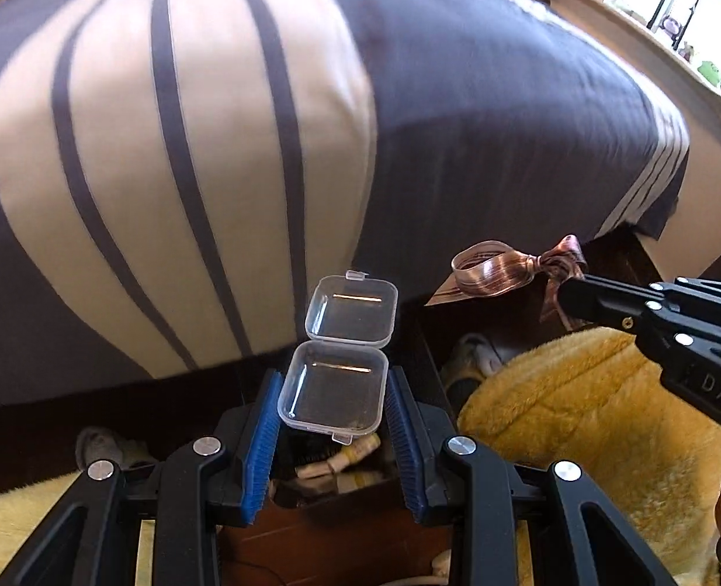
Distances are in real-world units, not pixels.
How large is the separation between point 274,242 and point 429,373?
22.2 centimetres

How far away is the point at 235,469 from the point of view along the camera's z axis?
0.233 ft

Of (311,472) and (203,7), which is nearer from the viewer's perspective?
(203,7)

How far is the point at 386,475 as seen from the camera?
1.571 ft

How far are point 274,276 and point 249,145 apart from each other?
103 mm

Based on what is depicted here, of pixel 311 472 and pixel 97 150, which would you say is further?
pixel 311 472

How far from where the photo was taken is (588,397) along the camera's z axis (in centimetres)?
29.6

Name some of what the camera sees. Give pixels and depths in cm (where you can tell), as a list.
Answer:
- yellow fluffy rug (586, 426): 28.2 cm
- window ledge (668, 55)
- small clear plastic box (335, 387)
- dark bin (335, 481): 47.0 cm

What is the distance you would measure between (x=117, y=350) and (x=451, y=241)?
28.9cm

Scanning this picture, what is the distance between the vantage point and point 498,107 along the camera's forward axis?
20.0 cm

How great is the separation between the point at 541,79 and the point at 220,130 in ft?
0.76

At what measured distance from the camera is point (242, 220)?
0.606 feet

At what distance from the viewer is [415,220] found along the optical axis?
0.816 ft

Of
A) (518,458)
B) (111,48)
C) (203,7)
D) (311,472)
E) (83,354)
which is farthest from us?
(311,472)

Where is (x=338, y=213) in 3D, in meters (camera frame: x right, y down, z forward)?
(-0.013, -0.047, 0.211)

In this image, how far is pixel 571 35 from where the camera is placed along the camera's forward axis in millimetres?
349

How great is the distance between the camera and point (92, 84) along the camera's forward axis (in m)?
0.11

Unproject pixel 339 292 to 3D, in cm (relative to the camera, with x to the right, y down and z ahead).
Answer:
(-0.9, 0.0, 15.3)
